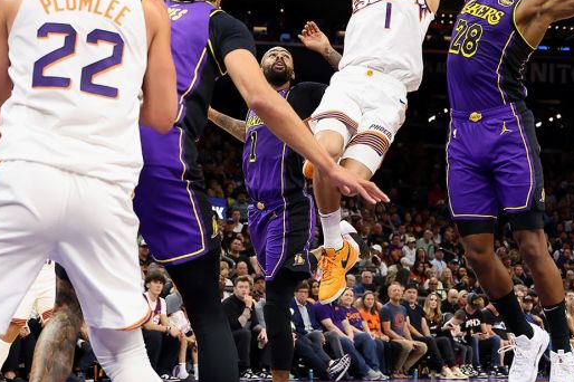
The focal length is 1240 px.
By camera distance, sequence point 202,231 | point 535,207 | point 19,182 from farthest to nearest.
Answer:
point 535,207 → point 202,231 → point 19,182

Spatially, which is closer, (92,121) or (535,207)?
(92,121)

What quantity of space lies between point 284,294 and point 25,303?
4888 mm

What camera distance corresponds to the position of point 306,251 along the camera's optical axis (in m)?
6.83

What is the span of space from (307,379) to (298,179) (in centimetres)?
892

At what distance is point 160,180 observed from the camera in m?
4.22

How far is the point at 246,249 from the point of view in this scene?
1790 cm

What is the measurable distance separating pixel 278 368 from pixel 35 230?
3.35 m

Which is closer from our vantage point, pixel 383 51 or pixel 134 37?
pixel 134 37

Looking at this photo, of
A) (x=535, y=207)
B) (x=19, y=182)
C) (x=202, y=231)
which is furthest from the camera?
(x=535, y=207)

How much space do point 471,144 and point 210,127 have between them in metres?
19.7

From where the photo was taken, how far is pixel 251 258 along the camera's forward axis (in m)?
16.8

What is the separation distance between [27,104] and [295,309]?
1237 cm

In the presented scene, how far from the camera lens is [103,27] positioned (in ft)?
11.5

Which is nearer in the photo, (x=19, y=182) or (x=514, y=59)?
(x=19, y=182)

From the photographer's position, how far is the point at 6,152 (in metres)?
3.40

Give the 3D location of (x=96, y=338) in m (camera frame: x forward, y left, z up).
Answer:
(3.62, 0.56, -0.44)

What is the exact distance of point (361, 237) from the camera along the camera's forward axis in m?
20.8

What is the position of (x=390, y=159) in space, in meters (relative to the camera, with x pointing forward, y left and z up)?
(29.84, -2.47, 0.77)

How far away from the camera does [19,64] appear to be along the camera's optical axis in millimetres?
3479

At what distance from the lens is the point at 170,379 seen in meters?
14.1

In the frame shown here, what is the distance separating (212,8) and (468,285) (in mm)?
17055

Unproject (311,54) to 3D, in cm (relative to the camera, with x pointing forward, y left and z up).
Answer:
(3071, -59, 340)
